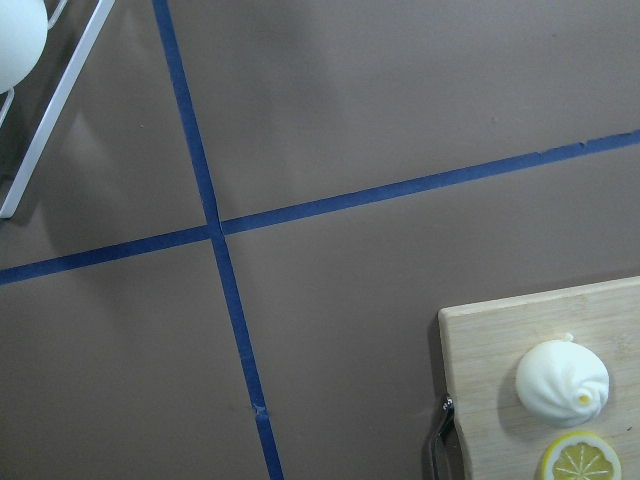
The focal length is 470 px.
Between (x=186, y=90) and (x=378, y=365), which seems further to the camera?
(x=378, y=365)

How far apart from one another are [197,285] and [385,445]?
18.2cm

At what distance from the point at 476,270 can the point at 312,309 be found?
0.401ft

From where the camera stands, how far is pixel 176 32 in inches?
12.29

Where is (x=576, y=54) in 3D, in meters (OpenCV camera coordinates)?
(0.180, -0.133, 0.327)

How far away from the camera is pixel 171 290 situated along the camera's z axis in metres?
0.328

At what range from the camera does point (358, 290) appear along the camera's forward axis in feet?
1.099

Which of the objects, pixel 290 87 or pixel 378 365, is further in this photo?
pixel 378 365

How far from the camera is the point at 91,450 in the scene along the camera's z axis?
0.336 meters

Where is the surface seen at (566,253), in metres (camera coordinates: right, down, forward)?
(0.180, 0.008, 0.339)

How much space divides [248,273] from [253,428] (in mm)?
115

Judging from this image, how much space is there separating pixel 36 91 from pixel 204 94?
0.112 metres

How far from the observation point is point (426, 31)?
1.051 ft

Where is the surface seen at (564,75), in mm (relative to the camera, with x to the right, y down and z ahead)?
(172, -118, 328)

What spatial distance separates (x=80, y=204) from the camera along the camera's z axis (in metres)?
0.320

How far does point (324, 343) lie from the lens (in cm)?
33.8

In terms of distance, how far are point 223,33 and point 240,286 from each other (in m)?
0.173

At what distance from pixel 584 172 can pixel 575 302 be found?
3.69 inches

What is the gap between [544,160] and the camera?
0.333 metres

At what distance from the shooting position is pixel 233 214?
1.068ft
